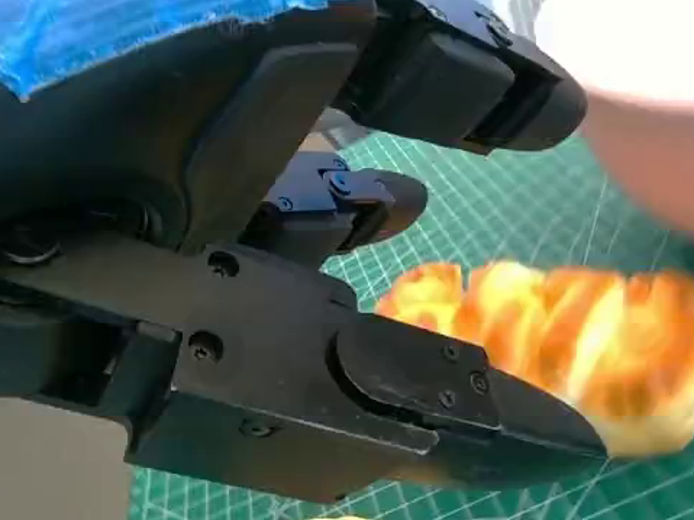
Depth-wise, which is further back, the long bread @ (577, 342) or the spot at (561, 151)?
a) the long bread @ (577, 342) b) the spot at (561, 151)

b

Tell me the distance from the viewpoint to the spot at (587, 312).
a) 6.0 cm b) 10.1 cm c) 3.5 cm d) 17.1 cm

d

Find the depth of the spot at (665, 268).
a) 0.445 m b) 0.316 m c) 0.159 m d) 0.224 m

d

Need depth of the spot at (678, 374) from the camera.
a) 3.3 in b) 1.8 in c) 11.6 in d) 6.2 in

d

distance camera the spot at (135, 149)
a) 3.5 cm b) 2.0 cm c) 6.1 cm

c

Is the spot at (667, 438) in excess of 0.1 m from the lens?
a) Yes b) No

a

